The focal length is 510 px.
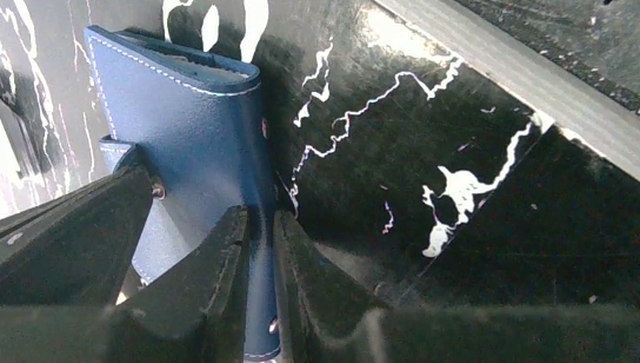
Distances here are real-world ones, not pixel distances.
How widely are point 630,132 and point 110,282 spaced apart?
0.463ft

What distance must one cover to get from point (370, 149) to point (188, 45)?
6.7 centimetres

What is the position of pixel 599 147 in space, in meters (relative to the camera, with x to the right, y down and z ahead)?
(0.044, -0.005, 0.084)

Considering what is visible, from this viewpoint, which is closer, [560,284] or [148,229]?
[560,284]

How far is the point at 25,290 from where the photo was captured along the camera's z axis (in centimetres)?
13.0

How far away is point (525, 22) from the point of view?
9.1 centimetres

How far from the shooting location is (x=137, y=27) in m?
0.161

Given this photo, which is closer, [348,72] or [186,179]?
[348,72]

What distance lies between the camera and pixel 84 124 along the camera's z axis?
234mm

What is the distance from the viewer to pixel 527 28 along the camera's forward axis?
9.1cm

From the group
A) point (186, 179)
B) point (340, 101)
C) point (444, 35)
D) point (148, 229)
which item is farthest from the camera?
point (148, 229)

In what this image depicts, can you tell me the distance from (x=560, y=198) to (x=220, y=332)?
0.061 metres

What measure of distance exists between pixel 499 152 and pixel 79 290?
12.2 cm

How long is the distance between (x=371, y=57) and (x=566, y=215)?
4.6cm

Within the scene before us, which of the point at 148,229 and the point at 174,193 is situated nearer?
the point at 174,193

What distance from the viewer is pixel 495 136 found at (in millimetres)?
94

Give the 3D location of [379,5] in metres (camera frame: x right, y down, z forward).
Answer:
(0.011, -0.034, 0.097)

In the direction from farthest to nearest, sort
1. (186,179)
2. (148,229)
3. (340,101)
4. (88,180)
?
(88,180) → (148,229) → (186,179) → (340,101)

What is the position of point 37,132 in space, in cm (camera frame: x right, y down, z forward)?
(-17.5, -3.0, 29.7)

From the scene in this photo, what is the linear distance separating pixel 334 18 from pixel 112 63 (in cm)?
7.9

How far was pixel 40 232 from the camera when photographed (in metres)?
0.135

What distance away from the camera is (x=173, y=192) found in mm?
164

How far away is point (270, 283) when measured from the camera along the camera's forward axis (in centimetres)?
15.9
